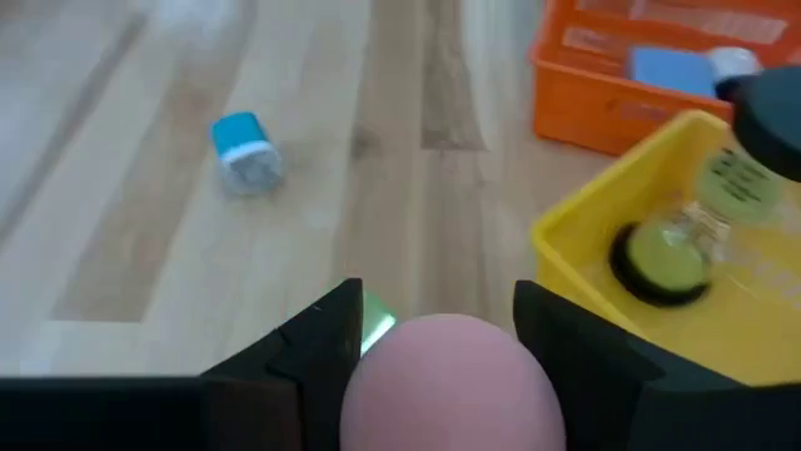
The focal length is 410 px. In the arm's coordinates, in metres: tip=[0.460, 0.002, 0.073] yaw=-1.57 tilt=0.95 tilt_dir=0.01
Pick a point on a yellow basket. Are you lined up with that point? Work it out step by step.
Yellow basket: pixel (735, 331)
Going straight down, the gripper lands at: (428, 378)
Gap right in the picture ≈ 0.142 m
Gap up in the picture ≈ 0.020 m
Picture right, in the arm's axes = (cos(yaw), sin(yaw)) = (cos(-1.57), sin(-1.57)) = (0.001, -1.000)
Picture up, in the arm's axes = (-sin(yaw), cos(yaw)) = (1.000, 0.001)
Move = gap right × picture right + gap up × picture up = 0.142 × (0.001, -1.000) + 0.020 × (1.000, 0.001) = (0.020, -0.142) m
New position = tip + move = (0.460, 0.002) + (0.020, -0.142) = (0.480, -0.140) m
Distance to move = √(0.020² + (-0.142)²) = 0.143 m
Lined up (within 0.02 m)? 0.143 ≥ 0.02, so no
